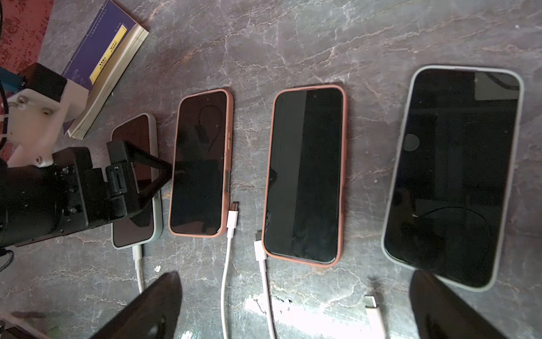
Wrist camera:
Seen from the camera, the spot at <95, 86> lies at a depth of 15 in.
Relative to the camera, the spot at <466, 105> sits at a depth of 7 in.
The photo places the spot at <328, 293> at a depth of 8 in.
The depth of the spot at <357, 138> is 9 in.
